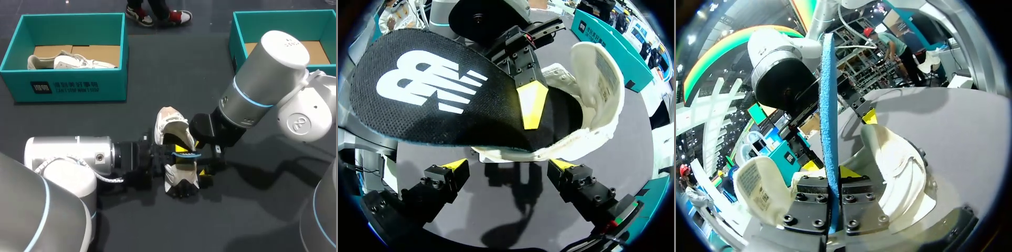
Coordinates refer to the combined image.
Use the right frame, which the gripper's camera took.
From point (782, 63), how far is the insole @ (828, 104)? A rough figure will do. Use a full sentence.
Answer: The 3D distance between point (782, 63) and the insole @ (828, 104) comes to 67 millimetres.
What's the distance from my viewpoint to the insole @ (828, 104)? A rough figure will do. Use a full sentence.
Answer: Measured from the camera, the insole @ (828, 104) is 67 millimetres away.
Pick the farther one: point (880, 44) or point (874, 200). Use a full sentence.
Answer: In this photo, of point (880, 44) and point (874, 200), the more distant one is point (880, 44).
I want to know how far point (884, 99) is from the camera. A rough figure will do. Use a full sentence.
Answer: Seen from the camera, point (884, 99) lies at a depth of 486 millimetres.
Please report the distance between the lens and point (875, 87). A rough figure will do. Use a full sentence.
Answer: The camera sees point (875, 87) at a depth of 2327 millimetres.
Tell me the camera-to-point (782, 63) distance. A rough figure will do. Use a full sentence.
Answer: In camera coordinates, point (782, 63) has a depth of 82 millimetres.
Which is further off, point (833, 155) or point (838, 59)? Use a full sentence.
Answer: Comparing how far point (833, 155) and point (838, 59) are from the camera, the farther is point (838, 59).
